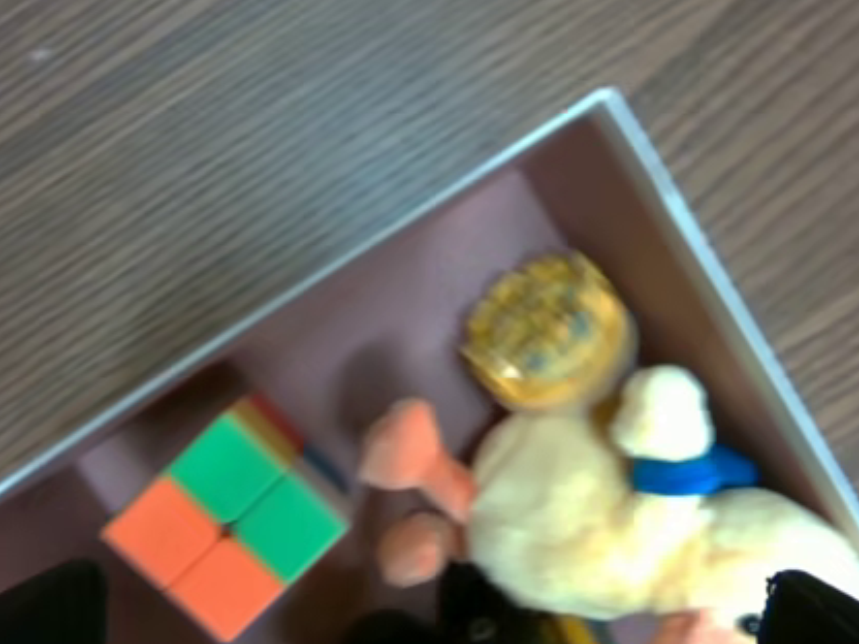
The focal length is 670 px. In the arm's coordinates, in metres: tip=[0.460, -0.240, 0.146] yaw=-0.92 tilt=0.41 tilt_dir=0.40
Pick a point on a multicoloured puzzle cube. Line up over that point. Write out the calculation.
Multicoloured puzzle cube: pixel (232, 525)
Where the gripper would land: (393, 436)
Error right in the image ≈ -0.046 m
Error up in the image ≈ -0.021 m
Image right, in the arm's axes = (cos(yaw), sin(yaw)) = (cos(-0.92), sin(-0.92)) = (0.606, -0.796)
Image up, in the arm's axes = (-sin(yaw), cos(yaw)) = (0.796, 0.606)
Move = error right × image right + error up × image up = -0.046 × (0.606, -0.796) + (-0.021) × (0.796, 0.606) = (-0.045, 0.024) m
New position = tip + move = (0.460, -0.240) + (-0.045, 0.024) = (0.415, -0.216) m
Length of the move = √((-0.045)² + 0.024²) = 0.051 m
Lined up before moving (within 0.02 m)? 0.051 ≥ 0.02, so no
